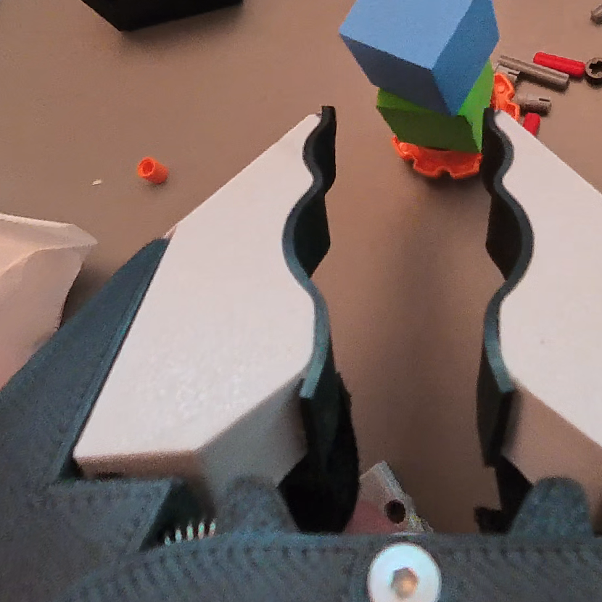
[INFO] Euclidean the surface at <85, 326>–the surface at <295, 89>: 0.142 metres.
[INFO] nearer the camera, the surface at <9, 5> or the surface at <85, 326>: The surface at <85, 326>.
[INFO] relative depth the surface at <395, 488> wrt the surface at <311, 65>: -0.038 metres.
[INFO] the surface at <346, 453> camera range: 0.174 metres.
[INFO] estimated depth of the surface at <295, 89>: 0.203 metres.
